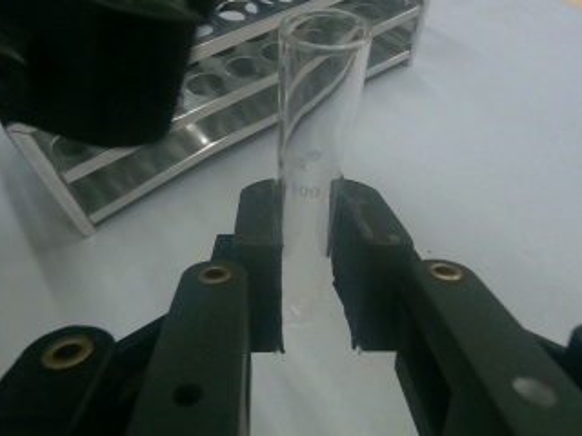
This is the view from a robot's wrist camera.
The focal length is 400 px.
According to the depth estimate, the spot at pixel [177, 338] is 5.8 cm from the camera.
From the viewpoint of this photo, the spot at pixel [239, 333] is 5.9 cm away.
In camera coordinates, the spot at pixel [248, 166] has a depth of 22.4 cm.
